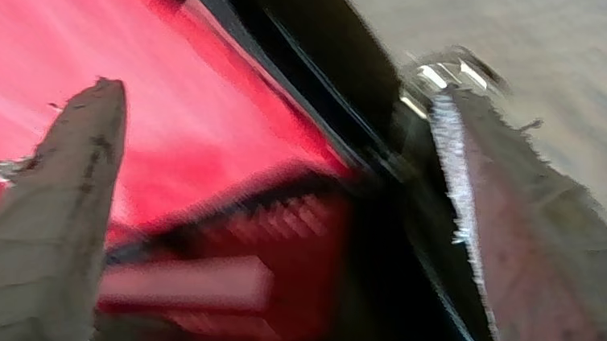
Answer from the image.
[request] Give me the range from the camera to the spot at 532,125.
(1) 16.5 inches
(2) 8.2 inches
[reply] 2
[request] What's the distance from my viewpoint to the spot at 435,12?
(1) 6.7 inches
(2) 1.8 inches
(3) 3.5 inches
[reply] 1
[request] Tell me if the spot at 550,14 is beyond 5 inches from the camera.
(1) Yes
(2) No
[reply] 1
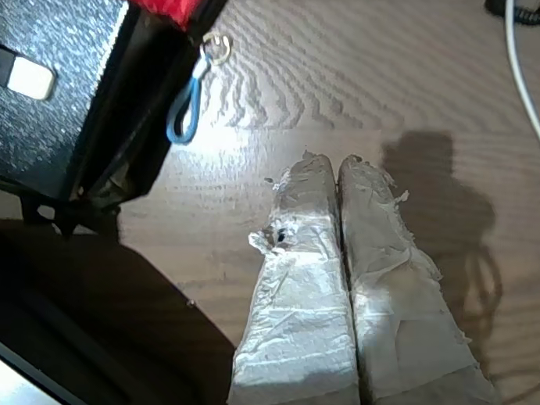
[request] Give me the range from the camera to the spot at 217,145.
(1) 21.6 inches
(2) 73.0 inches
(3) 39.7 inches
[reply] 1
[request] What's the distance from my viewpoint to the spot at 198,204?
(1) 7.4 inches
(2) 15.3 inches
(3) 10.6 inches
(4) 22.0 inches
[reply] 4
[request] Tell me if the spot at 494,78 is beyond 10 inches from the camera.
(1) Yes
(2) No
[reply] 1
